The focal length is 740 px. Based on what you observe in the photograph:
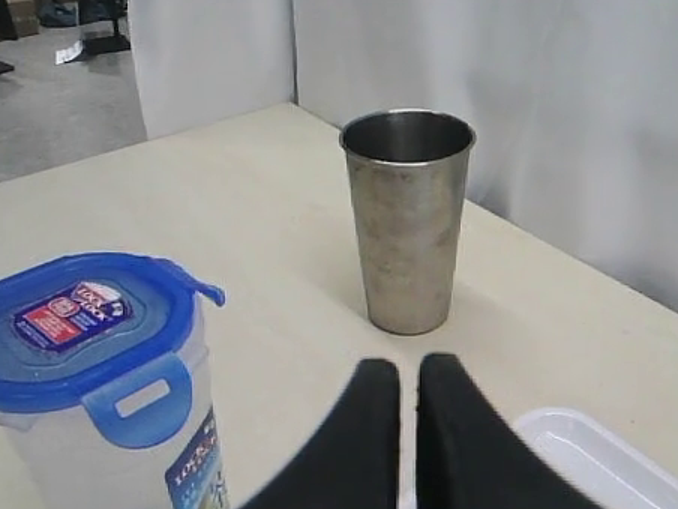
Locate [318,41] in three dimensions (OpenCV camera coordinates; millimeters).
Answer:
(-22, -232, 804)

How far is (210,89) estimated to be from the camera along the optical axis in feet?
2.799

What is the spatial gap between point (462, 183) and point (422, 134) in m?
0.055

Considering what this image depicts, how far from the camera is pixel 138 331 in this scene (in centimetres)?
27.4

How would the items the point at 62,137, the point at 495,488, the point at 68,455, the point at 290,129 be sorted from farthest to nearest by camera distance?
the point at 62,137 → the point at 290,129 → the point at 68,455 → the point at 495,488

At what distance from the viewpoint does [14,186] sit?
756mm

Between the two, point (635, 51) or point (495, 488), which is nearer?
point (495, 488)

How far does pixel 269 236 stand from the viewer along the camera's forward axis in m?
0.658

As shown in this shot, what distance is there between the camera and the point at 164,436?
0.825 feet

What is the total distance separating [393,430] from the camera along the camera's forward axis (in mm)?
93

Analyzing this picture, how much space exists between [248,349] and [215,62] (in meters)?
0.423

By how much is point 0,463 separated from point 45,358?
0.235 metres

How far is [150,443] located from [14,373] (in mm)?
52

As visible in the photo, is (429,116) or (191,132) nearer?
(429,116)

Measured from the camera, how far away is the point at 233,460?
44.8 cm

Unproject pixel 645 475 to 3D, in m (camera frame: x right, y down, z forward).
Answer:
(0.173, 0.124, 0.413)

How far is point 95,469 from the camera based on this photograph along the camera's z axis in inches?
10.99

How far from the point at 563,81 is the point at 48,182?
0.509 m

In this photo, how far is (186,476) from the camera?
0.307 m

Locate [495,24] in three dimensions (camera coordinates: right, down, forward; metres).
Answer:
(0.126, -0.185, 0.589)

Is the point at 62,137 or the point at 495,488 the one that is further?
the point at 62,137

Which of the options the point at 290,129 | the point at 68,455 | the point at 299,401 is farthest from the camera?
the point at 290,129

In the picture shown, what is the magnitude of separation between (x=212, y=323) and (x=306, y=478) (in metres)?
0.488
